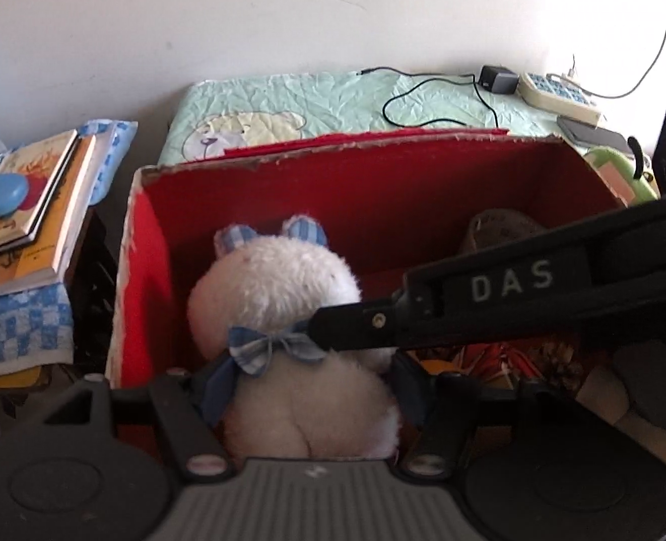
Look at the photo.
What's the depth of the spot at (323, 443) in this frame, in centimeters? About 11.4cm
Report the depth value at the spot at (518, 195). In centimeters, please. About 26.7cm
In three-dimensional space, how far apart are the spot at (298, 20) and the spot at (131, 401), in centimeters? About 56.8cm
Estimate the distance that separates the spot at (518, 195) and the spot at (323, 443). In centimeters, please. About 24.3cm
